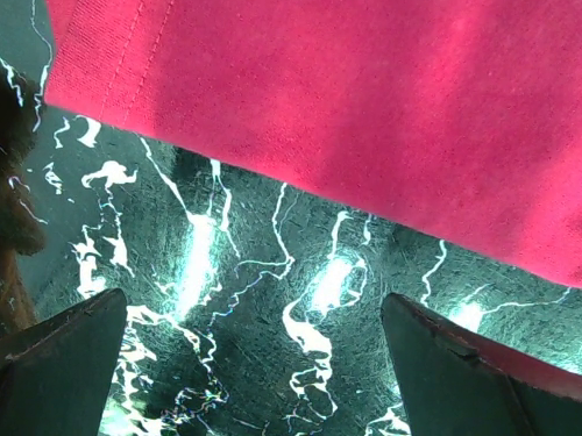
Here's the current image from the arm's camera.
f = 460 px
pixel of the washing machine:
washing machine not visible
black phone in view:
no
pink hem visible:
yes
